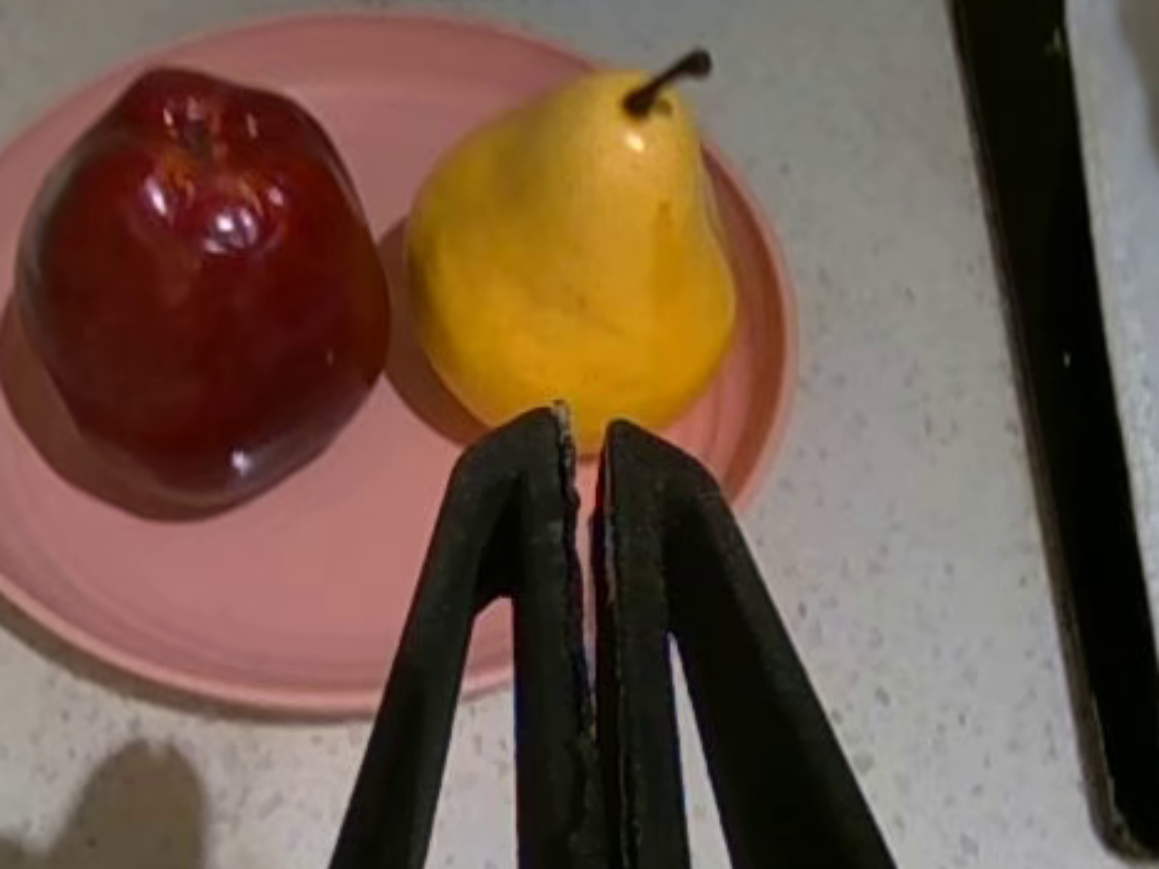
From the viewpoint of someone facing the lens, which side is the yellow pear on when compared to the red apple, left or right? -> left
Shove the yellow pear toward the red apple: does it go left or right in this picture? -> left
